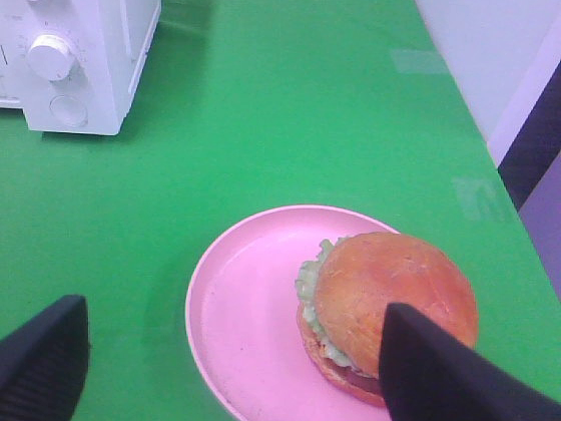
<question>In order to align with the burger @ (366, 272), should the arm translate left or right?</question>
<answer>Right, I think.</answer>
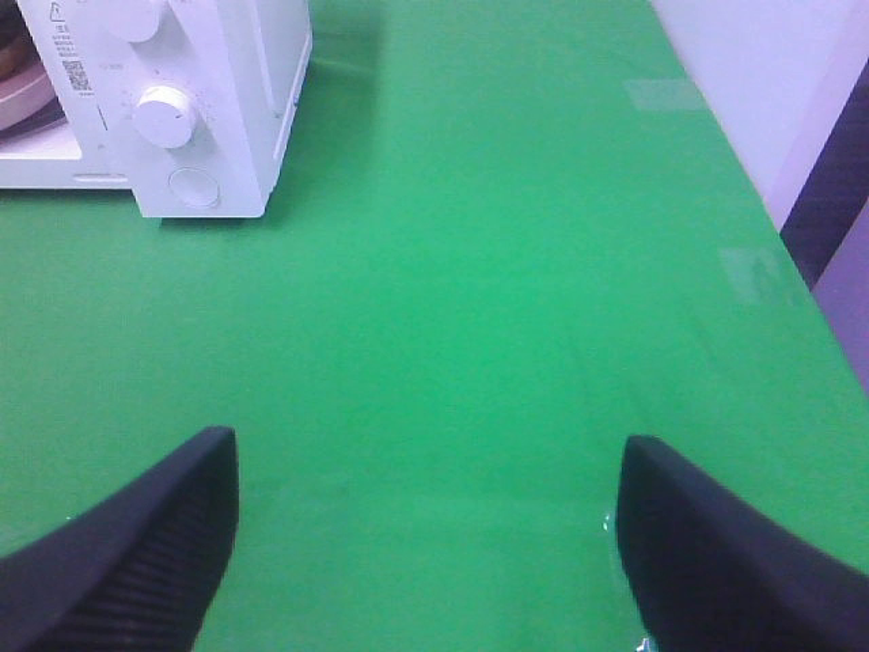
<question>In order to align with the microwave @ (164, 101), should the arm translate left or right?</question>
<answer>Left, I think.</answer>
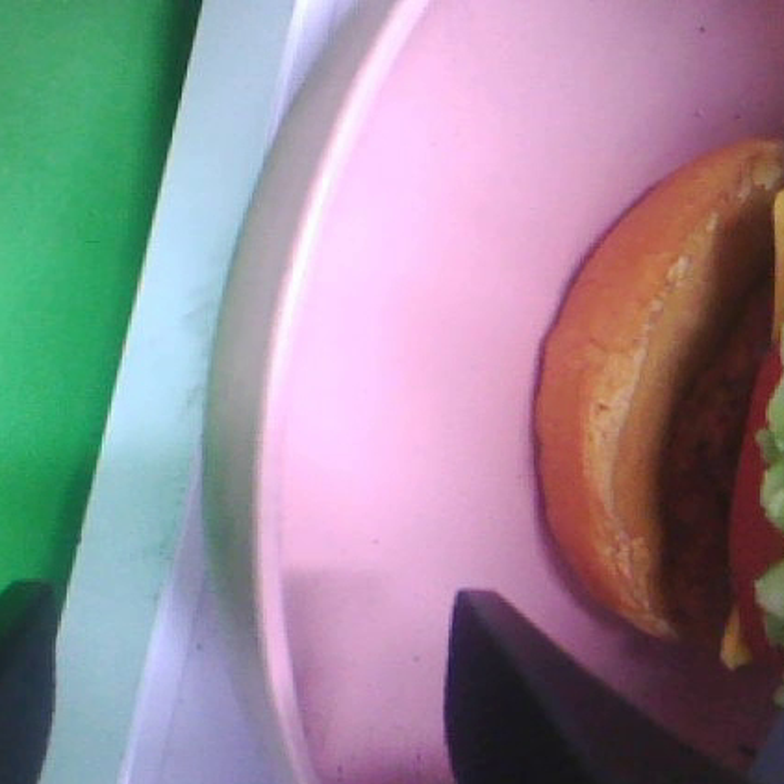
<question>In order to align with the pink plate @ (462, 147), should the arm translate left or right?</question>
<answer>Right, I think.</answer>
